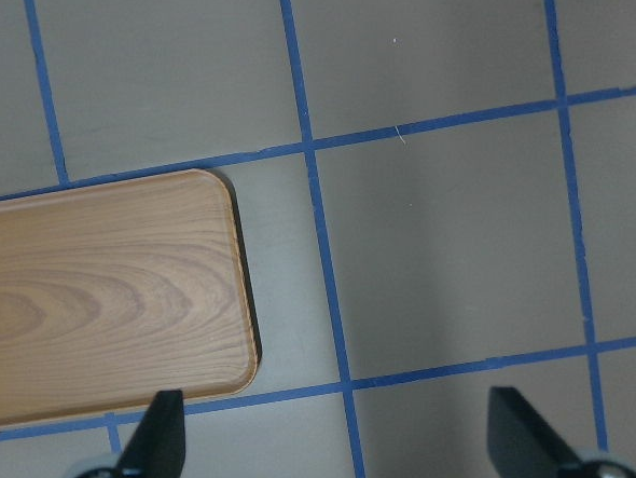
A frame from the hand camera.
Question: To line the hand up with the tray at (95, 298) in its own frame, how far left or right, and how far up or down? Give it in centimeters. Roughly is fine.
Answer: 21 centimeters left and 6 centimeters down.

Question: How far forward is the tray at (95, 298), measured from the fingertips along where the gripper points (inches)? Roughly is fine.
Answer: ~13 inches.

